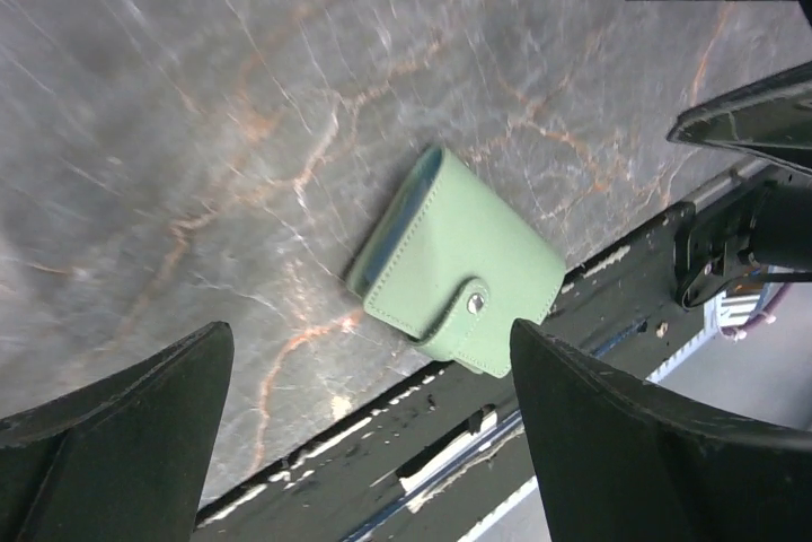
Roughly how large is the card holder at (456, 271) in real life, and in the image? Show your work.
True size ≈ 7.7 cm
Edge pixels: (413, 339), (505, 203)
Size in the image = √((505 - 413)² + (339 - 203)²) = 164 px
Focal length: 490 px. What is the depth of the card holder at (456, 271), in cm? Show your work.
Distance = focal length × true size / size in the image = 490 × 7.7 / 164 = 23.0 cm
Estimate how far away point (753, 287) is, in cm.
40.9
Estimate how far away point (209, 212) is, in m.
0.176
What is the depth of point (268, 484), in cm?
21.5
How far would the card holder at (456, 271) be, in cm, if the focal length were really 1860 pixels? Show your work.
Distance = focal length × true size / size in the image = 1860 × 7.7 / 164 = 87.3 cm
